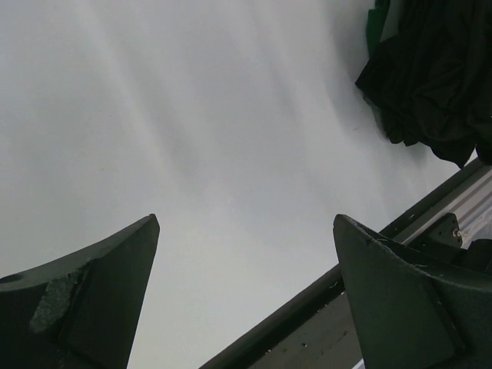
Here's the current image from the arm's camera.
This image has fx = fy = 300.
- Sideways distance, fingertips to the black fabric at (426,76), in centimeters? Answer in JSON. Use signs: + is right.
- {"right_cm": 21.0}
- How far must the end effector move forward until its tips are level with the black fabric at (426,76), in centimeters? Answer in JSON.
- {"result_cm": 23.8}
